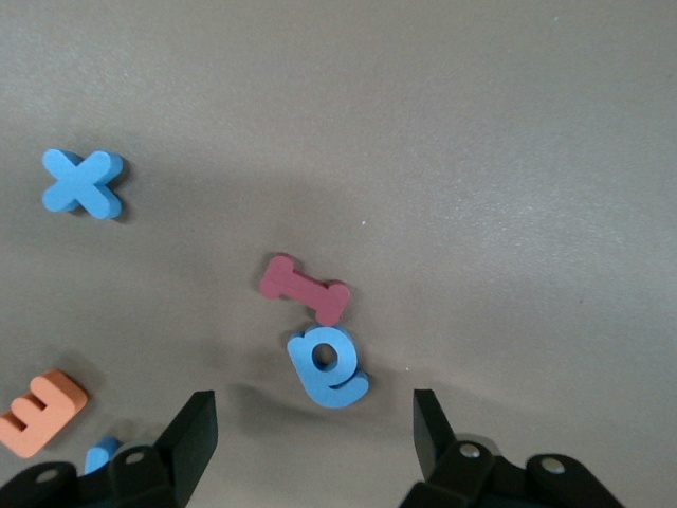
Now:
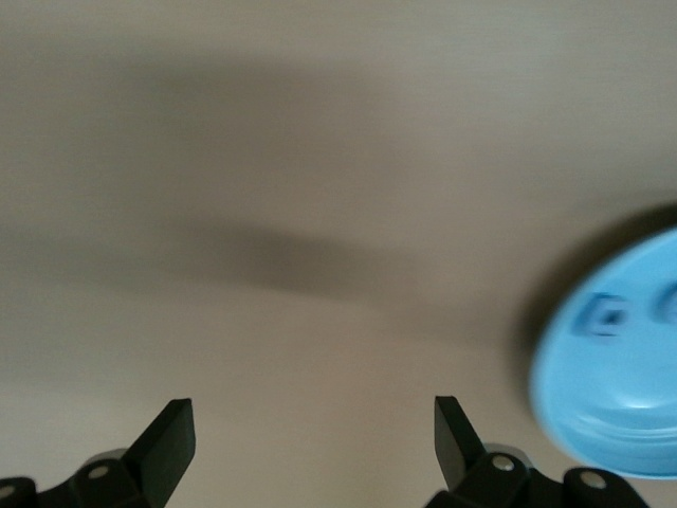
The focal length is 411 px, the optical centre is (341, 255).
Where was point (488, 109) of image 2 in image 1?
out of view
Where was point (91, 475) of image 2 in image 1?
on the gripper
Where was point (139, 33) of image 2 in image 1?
[598, 266]
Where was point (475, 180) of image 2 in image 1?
out of view
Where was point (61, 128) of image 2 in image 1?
[450, 364]
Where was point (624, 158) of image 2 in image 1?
out of view
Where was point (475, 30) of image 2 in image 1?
out of view
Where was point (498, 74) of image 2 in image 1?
out of view
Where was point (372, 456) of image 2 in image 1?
out of view
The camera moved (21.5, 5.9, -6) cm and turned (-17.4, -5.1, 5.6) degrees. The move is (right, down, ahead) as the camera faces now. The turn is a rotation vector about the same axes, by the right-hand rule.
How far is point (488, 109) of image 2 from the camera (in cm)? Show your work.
In image 1: out of view, so can't triangulate
Depth by eye ~ 21.3 cm
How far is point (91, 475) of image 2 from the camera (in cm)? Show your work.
In image 1: it moves with the camera, so can't triangulate
Depth by eye ~ 10.1 cm
